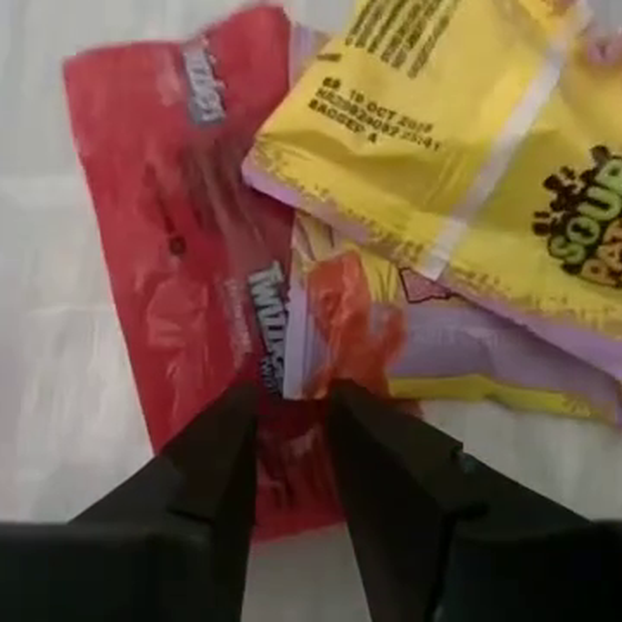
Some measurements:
Operator: Could you estimate how far the red packet seen at 190,258 is from the fingertips of the gripper?
Robot: 39 millimeters.
